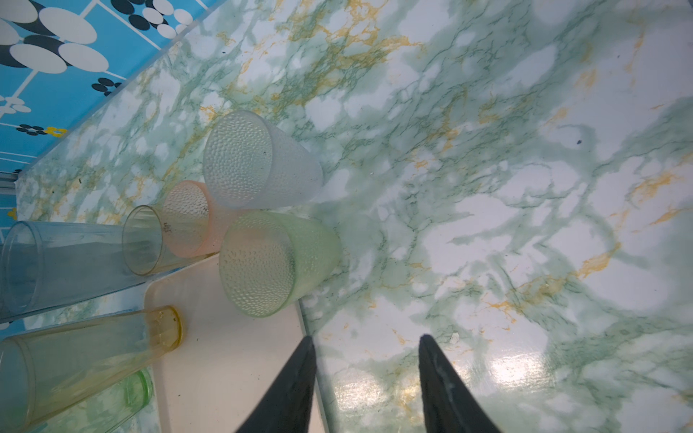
Q1. How far across, left or right, is the frosted green tumbler located at (270, 262) from the jaws?
A1. Left: 7.1 centimeters

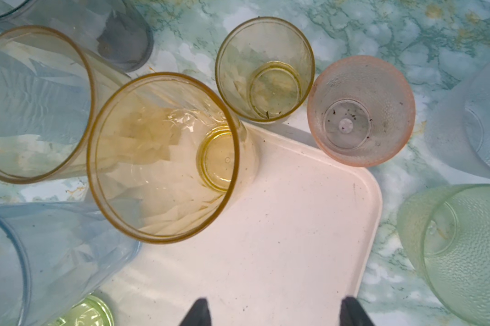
Q2. How far across, left or right, is the cream-pink tray located at (261, 252) from the jaws?
A2. Left: 0.9 centimeters

